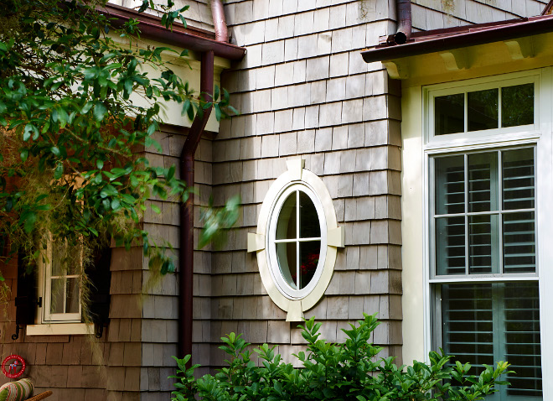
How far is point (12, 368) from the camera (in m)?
12.726
